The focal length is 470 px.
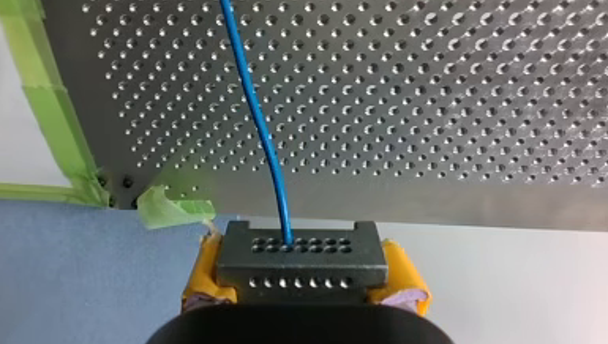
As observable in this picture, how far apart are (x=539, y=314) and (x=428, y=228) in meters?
0.21

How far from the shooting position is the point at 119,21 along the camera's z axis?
388 mm

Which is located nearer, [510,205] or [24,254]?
[510,205]

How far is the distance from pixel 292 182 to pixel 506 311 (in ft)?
1.06

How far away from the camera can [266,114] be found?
1.412 feet

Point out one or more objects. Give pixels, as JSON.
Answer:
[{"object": "dark connector", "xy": [299, 259]}]

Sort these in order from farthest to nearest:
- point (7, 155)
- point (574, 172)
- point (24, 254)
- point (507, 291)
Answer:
point (24, 254)
point (507, 291)
point (7, 155)
point (574, 172)

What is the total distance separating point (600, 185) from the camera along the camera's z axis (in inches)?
17.42

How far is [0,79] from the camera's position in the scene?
0.44 m

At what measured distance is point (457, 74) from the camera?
1.269 feet

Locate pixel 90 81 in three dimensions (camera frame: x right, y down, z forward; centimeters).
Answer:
(-19.1, -8.1, 42.8)

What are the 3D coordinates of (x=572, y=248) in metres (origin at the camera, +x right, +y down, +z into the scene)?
(0.280, 0.080, 0.501)

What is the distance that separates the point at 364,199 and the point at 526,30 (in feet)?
0.69

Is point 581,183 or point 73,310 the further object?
point 73,310

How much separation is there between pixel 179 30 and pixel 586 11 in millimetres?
305

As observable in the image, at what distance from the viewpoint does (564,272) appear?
527mm

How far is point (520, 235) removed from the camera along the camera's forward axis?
1.633 ft

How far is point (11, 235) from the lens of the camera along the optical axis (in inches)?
23.83
